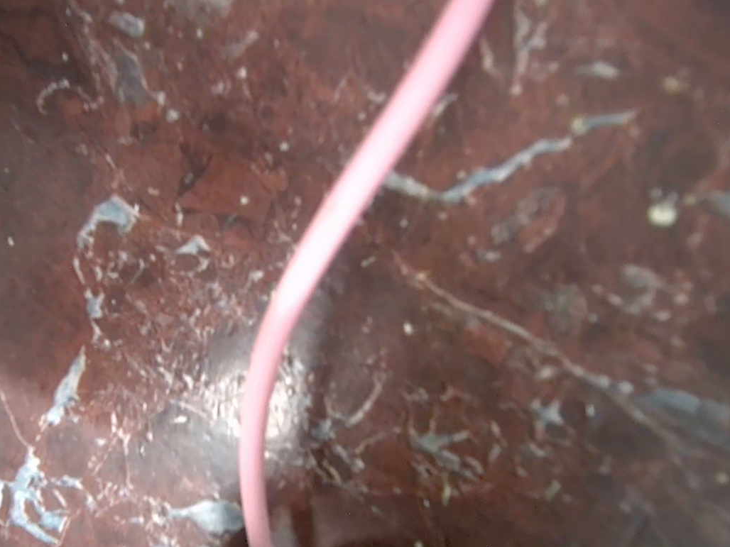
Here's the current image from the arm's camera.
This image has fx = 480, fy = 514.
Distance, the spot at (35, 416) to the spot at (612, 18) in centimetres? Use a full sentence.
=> The segment joining the spot at (35, 416) and the spot at (612, 18) has a length of 13.1 cm.
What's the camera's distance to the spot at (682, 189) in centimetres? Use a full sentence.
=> Measured from the camera, the spot at (682, 189) is 7.9 cm away.
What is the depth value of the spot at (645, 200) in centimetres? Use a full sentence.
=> The distance between the camera and the spot at (645, 200) comes out to 7.9 cm.
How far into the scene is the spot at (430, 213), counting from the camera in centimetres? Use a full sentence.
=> Relative to the camera, the spot at (430, 213) sits at a depth of 8.3 cm.
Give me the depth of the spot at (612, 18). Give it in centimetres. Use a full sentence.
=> From the lens, the spot at (612, 18) is about 7.8 cm away.
